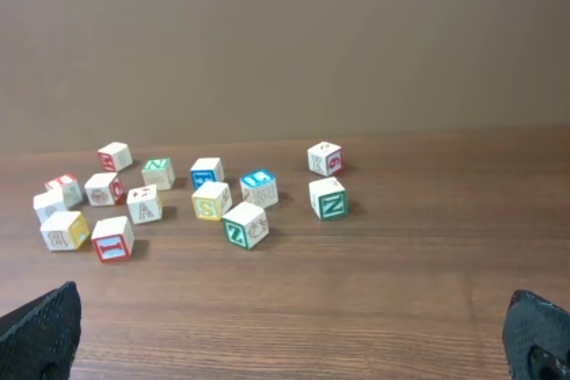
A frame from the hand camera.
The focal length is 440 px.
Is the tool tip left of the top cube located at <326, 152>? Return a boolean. True
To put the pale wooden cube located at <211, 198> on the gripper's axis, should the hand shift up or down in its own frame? Down
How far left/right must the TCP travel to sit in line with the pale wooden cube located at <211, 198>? Left by 0.088 m
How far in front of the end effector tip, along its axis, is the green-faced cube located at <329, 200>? About 0.313 m
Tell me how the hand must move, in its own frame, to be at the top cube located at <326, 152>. Right by 0.037 m, then down by 0.149 m, then forward by 0.403 m
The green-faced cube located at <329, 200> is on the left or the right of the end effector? Right
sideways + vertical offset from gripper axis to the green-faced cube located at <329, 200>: Right by 0.034 m, then down by 0.160 m
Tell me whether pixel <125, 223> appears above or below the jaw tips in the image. Above
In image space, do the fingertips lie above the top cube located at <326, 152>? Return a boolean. False
